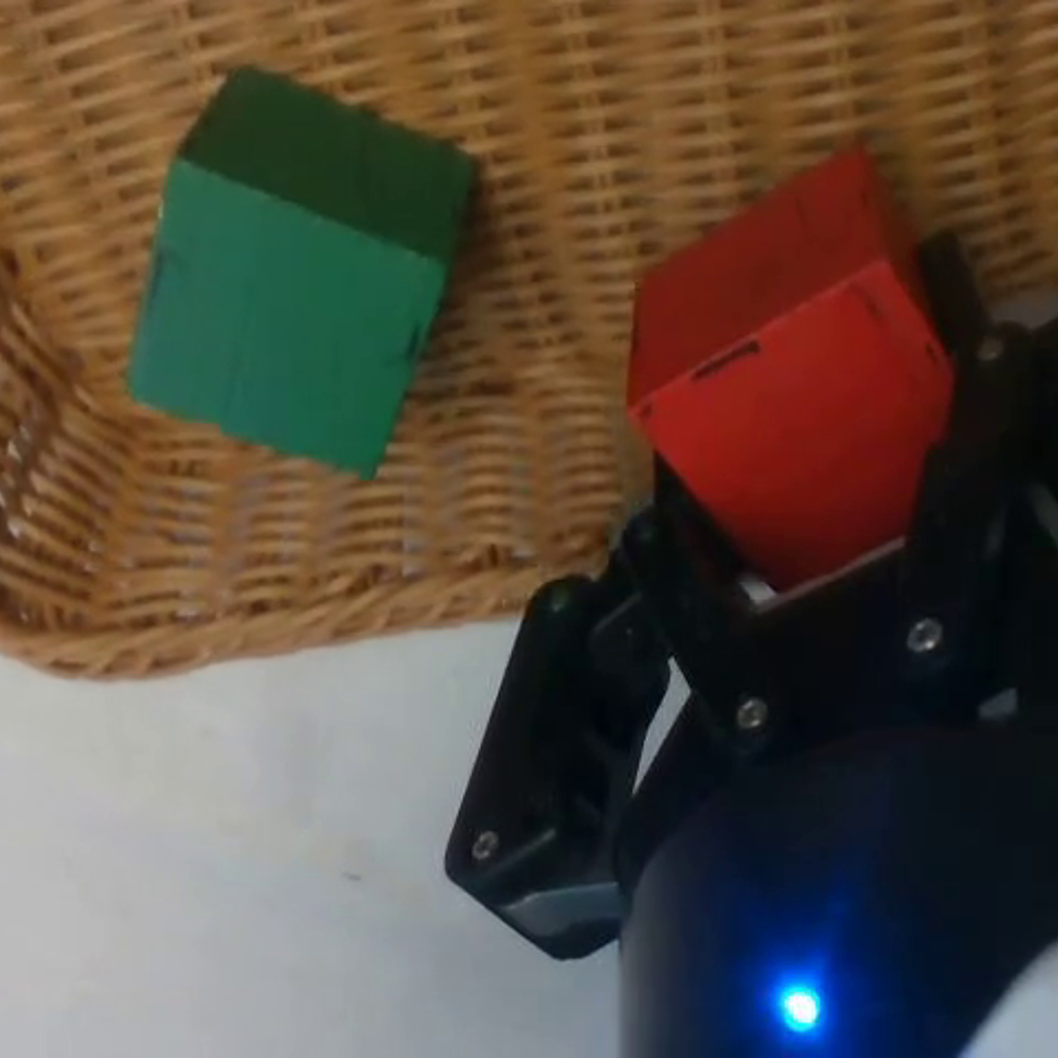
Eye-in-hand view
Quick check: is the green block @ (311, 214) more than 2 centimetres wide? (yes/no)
Yes
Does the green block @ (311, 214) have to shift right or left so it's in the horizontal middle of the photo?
Right
